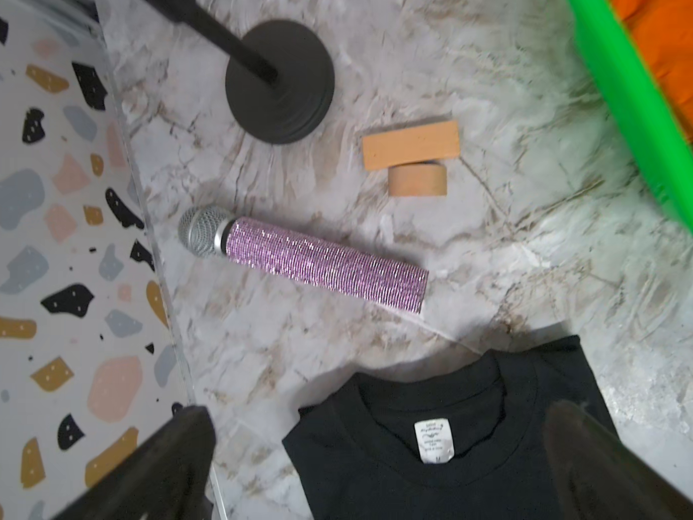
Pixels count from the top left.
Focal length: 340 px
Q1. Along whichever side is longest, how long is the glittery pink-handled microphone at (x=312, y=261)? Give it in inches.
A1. 9.0in

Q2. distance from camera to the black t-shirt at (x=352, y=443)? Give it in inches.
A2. 11.6in

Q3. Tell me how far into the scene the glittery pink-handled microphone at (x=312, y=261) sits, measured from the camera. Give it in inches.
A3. 11.5in

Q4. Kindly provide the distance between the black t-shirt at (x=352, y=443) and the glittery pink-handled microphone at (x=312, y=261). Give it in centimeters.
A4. 15.3cm

